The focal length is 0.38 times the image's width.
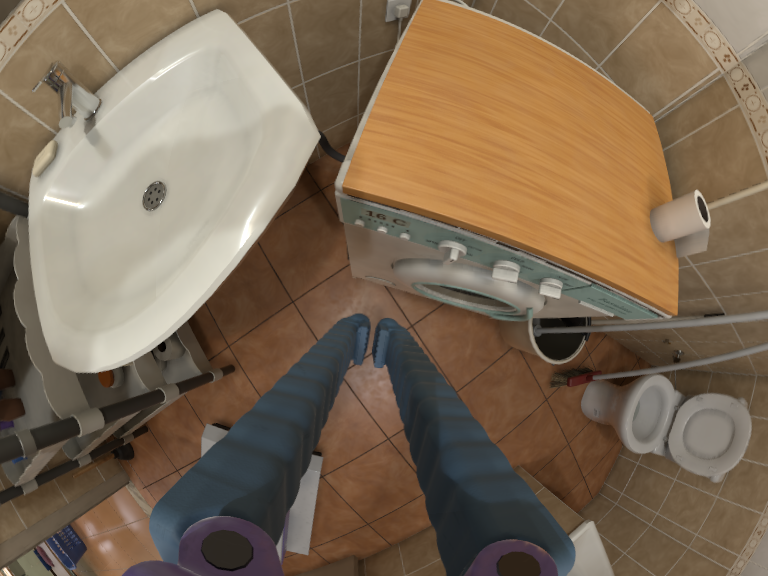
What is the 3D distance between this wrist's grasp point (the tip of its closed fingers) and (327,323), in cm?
84.5

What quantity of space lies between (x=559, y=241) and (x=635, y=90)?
26.27 inches

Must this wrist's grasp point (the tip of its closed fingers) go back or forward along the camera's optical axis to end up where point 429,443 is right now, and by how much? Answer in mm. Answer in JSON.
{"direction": "back", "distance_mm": 198}

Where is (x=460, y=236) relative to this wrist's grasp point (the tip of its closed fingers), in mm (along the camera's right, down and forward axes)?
(105, -116, 40)

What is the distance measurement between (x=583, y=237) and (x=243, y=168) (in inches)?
18.65

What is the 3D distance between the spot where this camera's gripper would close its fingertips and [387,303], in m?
0.843

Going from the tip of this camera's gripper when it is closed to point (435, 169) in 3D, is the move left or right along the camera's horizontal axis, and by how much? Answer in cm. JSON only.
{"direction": "right", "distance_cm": 6.8}

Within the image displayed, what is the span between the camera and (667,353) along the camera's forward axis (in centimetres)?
95.8

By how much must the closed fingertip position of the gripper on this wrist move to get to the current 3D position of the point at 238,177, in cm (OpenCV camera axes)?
(-19.9, -21.4, 6.7)

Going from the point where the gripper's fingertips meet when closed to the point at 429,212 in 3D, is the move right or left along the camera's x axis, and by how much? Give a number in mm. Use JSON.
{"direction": "right", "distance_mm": 60}

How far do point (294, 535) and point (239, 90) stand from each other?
1465 mm

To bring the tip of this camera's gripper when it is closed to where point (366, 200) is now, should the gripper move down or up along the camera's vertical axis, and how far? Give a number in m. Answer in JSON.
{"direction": "up", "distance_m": 0.152}

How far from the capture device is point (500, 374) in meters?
1.150

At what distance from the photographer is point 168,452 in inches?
38.34

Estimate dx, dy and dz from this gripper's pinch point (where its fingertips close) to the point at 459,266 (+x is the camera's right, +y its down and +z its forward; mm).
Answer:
(148, -92, 207)

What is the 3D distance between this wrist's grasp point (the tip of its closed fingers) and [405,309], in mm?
853

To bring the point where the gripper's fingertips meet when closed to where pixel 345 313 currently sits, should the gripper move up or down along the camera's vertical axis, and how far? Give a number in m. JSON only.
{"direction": "down", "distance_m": 0.046}

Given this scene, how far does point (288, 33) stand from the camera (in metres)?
0.500

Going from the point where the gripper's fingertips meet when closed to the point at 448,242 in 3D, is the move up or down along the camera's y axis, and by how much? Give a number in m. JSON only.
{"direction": "up", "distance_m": 0.112}

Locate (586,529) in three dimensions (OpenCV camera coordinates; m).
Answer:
(0.676, 0.807, 0.553)
